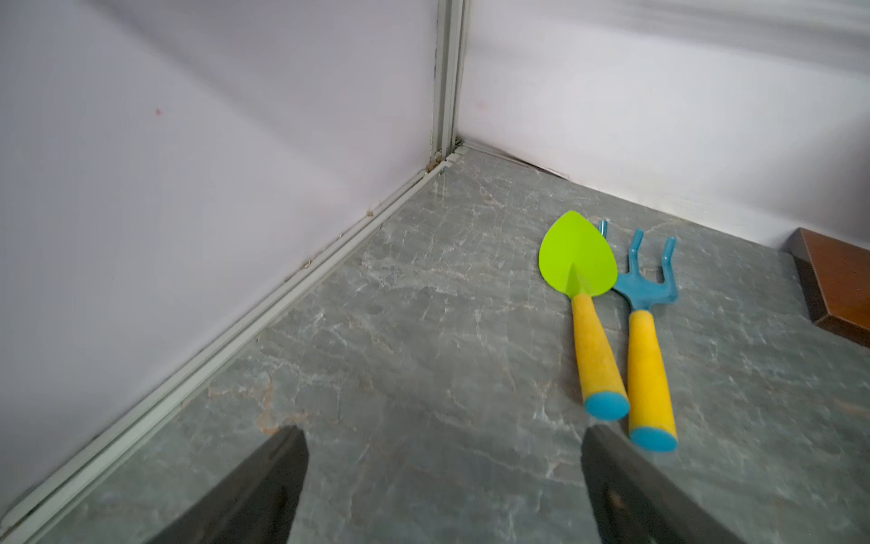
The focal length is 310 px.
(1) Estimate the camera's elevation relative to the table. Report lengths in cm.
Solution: about 21.0cm
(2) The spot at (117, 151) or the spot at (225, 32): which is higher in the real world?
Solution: the spot at (225, 32)
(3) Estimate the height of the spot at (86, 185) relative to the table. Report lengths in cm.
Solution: about 10.8cm
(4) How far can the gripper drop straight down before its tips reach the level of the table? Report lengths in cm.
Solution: about 10.7cm
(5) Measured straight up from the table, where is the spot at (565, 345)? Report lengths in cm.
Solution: about 0.0cm
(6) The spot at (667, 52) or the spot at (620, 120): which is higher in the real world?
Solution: the spot at (667, 52)
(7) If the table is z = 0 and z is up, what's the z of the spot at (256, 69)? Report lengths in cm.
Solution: about 13.8cm
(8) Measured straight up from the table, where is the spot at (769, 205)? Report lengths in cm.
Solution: about 2.9cm
